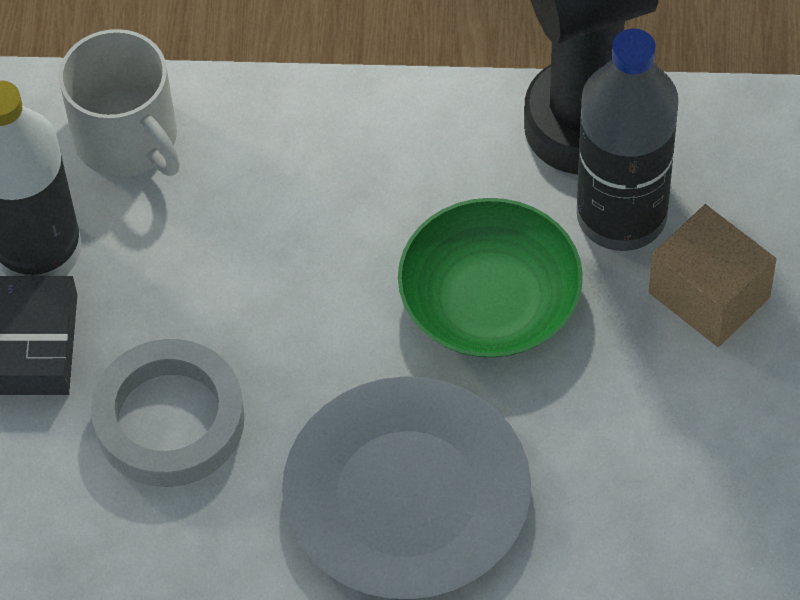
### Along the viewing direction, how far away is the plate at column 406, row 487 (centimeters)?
207 cm

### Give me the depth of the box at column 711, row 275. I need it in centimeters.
209 cm

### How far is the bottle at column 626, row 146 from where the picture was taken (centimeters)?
205 cm

